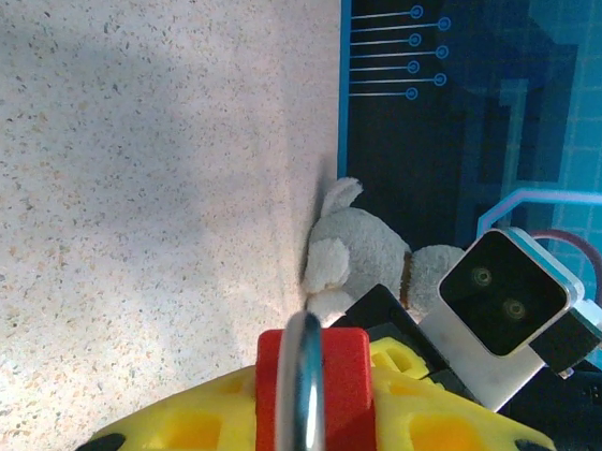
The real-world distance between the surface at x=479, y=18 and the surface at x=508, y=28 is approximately 1.6 in.
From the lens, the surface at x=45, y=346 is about 8.9 in away.
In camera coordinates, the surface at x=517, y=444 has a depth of 2.3 in.
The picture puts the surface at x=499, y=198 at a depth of 23.3 in.
